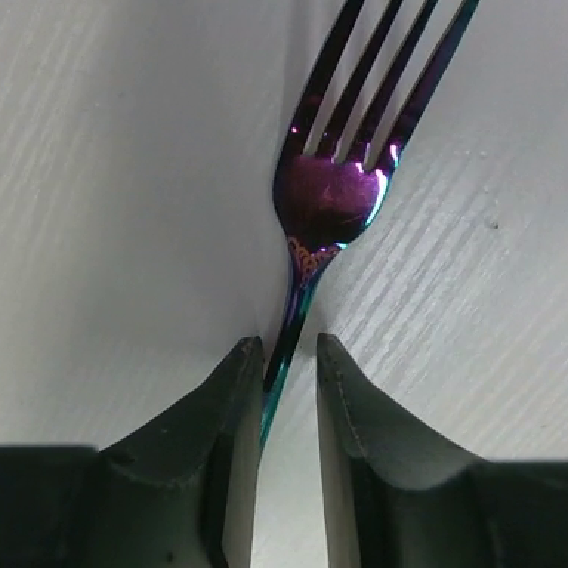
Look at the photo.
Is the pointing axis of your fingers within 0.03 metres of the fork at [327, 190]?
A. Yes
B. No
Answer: B. No
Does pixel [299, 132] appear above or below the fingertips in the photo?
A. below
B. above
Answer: B. above
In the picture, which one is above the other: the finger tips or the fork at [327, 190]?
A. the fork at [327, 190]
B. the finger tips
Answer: A. the fork at [327, 190]
